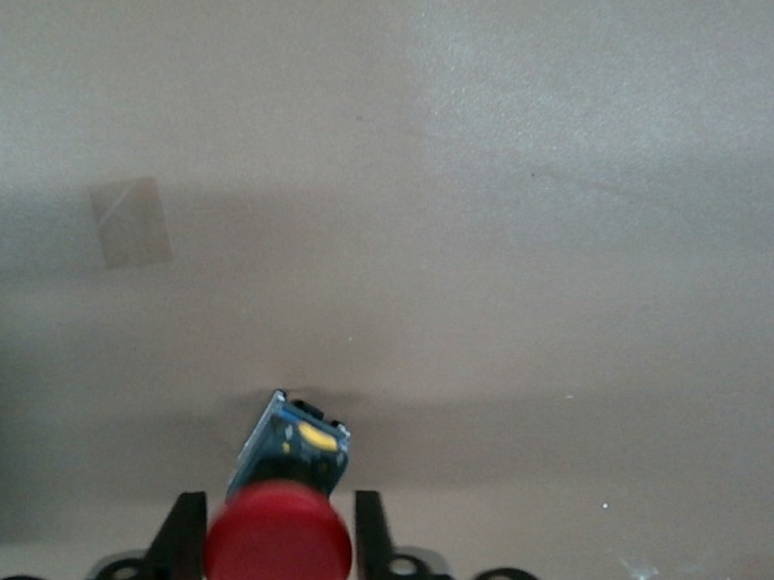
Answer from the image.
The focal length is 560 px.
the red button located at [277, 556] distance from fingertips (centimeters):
2.3
